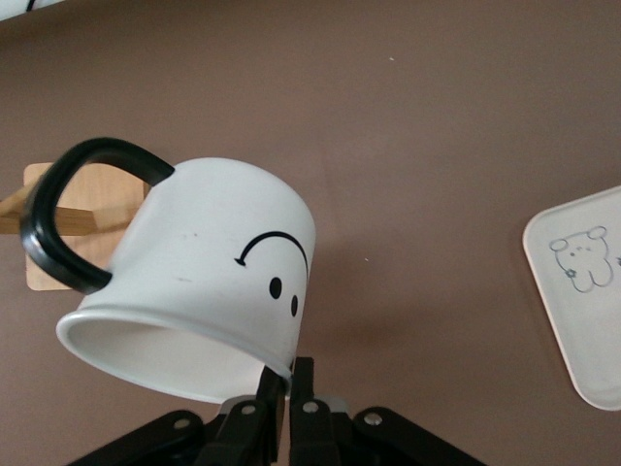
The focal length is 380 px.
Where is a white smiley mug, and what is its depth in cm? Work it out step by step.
Location: (195, 305)
Edges: (24, 245), (303, 295)
Size in the image = sqrt((303 - 24)^2 + (295 - 245)^2) = 283 px
True size ≈ 10.0 cm
Depth = focal length * true size / size in the image = 380 * 10.0 / 283 = 13.4 cm
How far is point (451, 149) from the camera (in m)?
0.421
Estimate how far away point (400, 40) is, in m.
0.429
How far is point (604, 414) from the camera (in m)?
0.397
